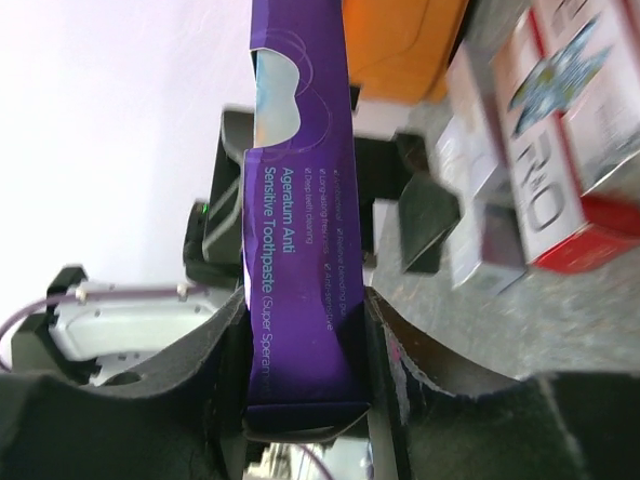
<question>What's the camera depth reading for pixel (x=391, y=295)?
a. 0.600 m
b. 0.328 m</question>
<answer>a</answer>
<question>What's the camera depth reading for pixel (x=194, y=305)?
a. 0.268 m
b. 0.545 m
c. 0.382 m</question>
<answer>c</answer>
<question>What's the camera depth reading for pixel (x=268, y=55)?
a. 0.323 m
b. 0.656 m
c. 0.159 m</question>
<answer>c</answer>
